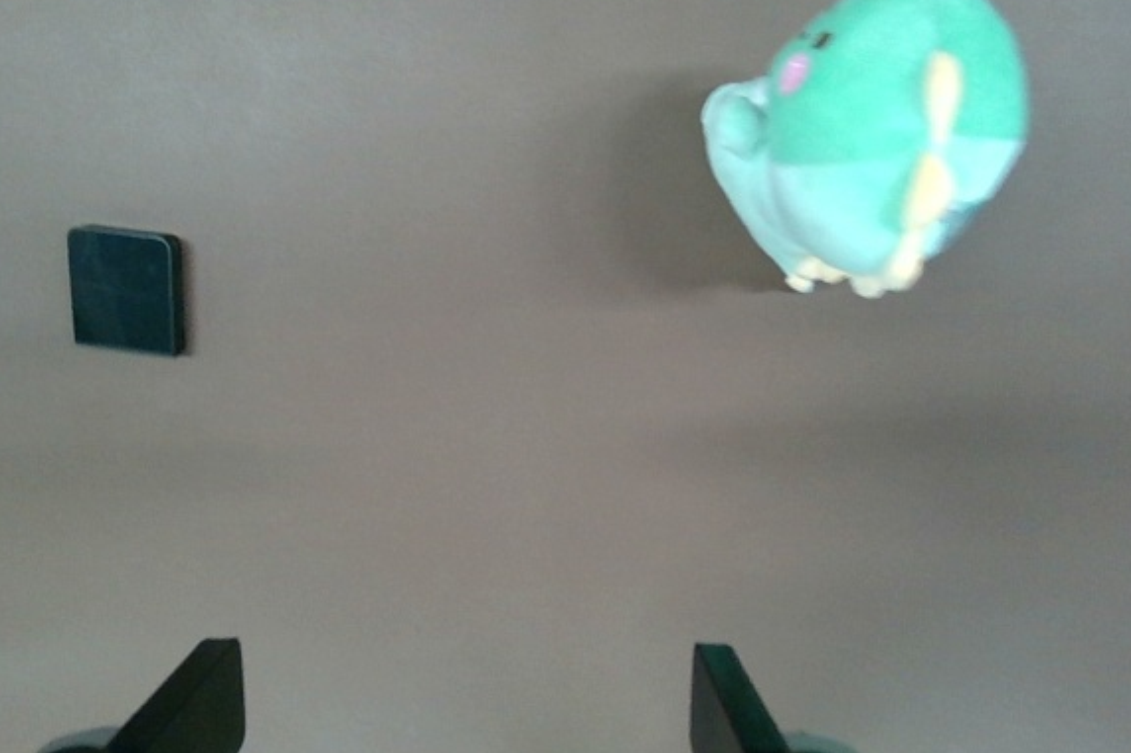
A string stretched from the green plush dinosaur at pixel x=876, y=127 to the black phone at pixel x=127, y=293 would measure 46.7 cm.
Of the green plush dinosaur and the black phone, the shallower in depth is the green plush dinosaur.
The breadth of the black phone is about 7.8 cm.
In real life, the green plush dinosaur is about 16.1 cm long.
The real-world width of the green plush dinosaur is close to 11.0 cm.
